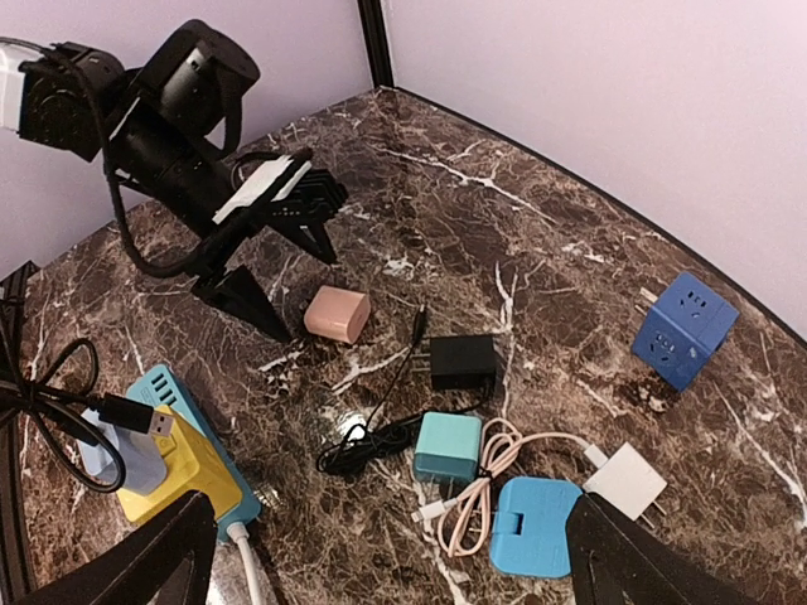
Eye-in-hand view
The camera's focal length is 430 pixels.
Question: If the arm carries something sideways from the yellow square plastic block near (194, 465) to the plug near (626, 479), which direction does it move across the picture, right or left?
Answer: right

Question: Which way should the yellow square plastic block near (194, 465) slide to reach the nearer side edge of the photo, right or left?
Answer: left

